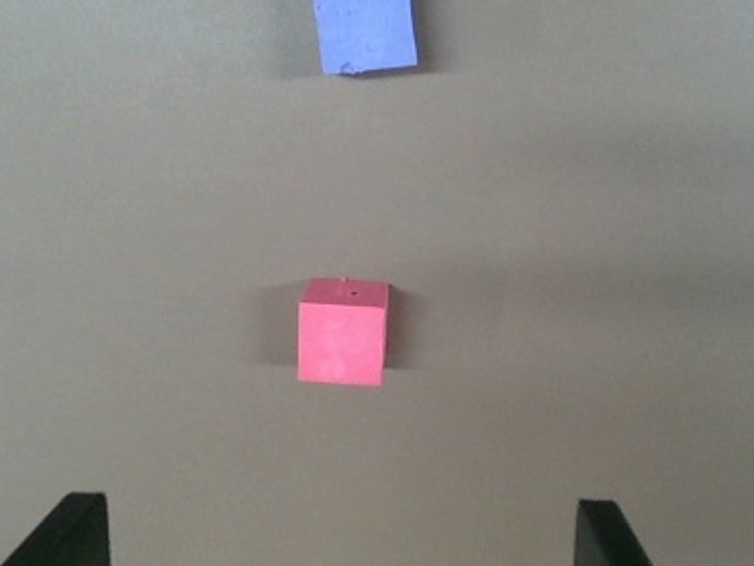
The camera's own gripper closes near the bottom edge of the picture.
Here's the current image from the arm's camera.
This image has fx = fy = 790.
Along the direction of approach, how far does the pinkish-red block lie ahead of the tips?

387 mm forward.

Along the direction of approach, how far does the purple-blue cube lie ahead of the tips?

359 mm forward.

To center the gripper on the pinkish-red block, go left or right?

That's left.

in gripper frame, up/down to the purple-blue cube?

Shift 180 mm up to line up.

